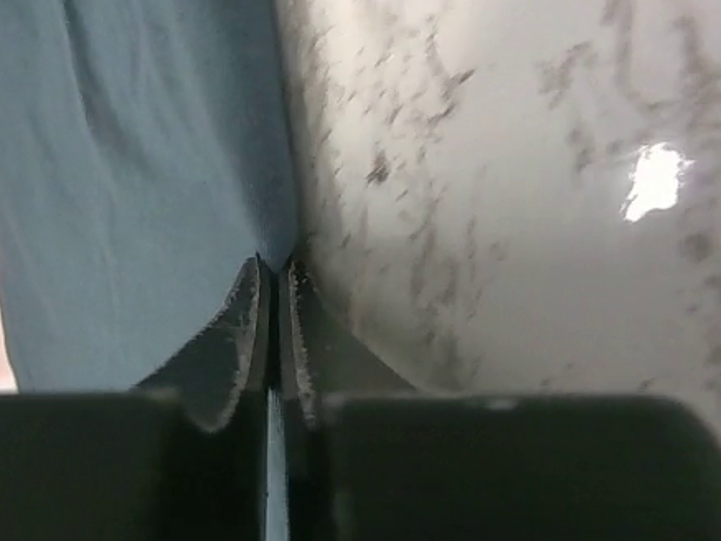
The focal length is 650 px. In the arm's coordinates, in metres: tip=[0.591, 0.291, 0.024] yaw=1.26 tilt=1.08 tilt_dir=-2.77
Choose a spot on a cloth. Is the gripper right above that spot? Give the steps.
Cloth: at (103, 15)
Spot straight below the gripper: (290, 270)
Error right in the picture ≈ -0.080 m
Error up in the picture ≈ 0.067 m
Picture right, in the arm's axes = (cos(yaw), sin(yaw)) = (cos(1.26), sin(1.26)) = (0.306, 0.952)
Picture up, in the arm's axes = (-sin(yaw), cos(yaw)) = (-0.952, 0.306)
Move = error right × picture right + error up × picture up = -0.080 × (0.306, 0.952) + 0.067 × (-0.952, 0.306) = (-0.088, -0.056) m
Target = tip + move = (0.591, 0.291) + (-0.088, -0.056) = (0.503, 0.235) m
Length of the move = √((-0.088)² + (-0.056)²) = 0.104 m
Lined up (within 0.02 m)? 0.104 ≥ 0.02, so no
